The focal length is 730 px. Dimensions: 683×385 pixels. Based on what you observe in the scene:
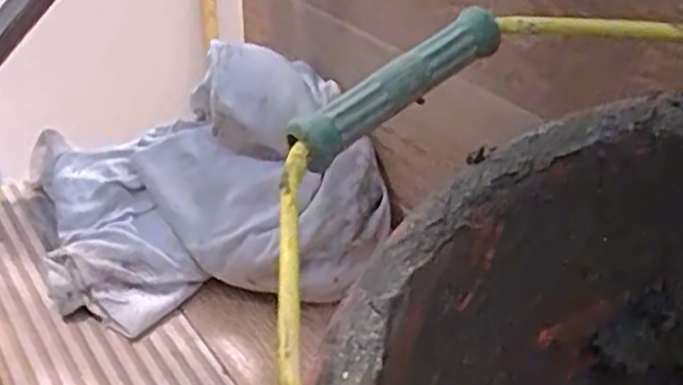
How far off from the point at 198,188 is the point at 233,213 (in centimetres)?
3.8

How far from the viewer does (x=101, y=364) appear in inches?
15.26

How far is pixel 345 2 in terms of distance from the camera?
0.460 meters

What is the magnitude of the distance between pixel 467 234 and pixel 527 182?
2.7 centimetres

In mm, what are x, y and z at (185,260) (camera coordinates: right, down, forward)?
(-93, 40, 437)

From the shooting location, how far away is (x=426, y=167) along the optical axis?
1.465 feet

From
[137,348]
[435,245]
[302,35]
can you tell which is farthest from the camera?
[302,35]

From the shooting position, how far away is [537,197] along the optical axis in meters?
0.219

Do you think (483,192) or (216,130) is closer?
(483,192)

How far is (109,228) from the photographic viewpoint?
0.439 meters

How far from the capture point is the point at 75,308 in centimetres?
41.2

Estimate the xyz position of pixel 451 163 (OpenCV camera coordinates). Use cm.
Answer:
(6.5, -1.7, 43.3)

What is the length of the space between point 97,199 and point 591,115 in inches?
13.11

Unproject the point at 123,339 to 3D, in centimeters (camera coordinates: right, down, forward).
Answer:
(-12.0, 8.1, 40.2)

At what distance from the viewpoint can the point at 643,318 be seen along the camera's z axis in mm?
261

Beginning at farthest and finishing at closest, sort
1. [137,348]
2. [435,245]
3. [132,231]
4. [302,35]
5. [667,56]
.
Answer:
[302,35], [132,231], [137,348], [667,56], [435,245]

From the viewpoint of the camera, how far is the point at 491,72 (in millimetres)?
389

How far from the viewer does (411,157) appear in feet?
1.501

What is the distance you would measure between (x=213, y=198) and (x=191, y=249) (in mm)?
33

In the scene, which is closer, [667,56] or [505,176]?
[505,176]

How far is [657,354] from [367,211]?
0.673ft

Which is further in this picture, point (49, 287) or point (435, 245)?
point (49, 287)

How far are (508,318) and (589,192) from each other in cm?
4.7
